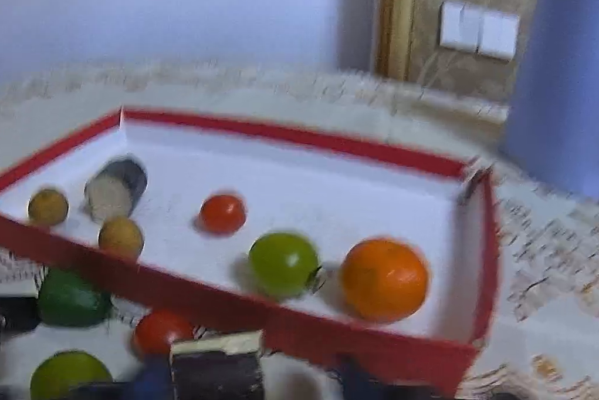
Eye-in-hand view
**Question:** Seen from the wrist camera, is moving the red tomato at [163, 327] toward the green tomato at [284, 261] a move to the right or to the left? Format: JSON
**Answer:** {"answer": "right"}

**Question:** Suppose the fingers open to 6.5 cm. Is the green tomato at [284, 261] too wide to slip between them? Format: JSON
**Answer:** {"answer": false}

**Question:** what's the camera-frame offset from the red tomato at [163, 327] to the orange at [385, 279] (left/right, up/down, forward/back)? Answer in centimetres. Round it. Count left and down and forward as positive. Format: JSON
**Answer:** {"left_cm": -10, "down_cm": -2, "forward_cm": 1}

